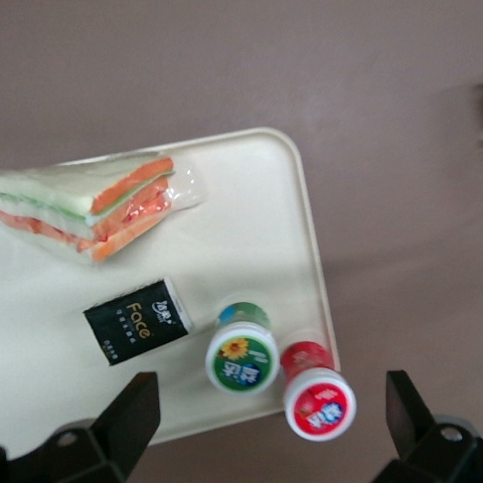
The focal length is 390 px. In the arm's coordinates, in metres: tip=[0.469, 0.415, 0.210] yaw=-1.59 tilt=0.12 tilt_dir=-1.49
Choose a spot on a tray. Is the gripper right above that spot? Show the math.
Tray: pixel (243, 246)
Going straight down, the gripper lands at: (264, 272)
Error right in the picture ≈ -0.018 m
Error up in the picture ≈ 0.026 m
Picture right, in the arm's axes = (cos(yaw), sin(yaw)) = (cos(-1.59), sin(-1.59)) = (-0.019, -1.000)
Picture up, in the arm's axes = (-sin(yaw), cos(yaw)) = (1.000, -0.019)
Move = error right × picture right + error up × picture up = -0.018 × (-0.019, -1.000) + 0.026 × (1.000, -0.019) = (0.026, 0.018) m
Target = tip + move = (0.469, 0.415) + (0.026, 0.018) = (0.495, 0.433) m
Distance to move = √(0.026² + 0.018²) = 0.032 m
Lined up (within 0.02 m)? 0.032 ≥ 0.02, so no
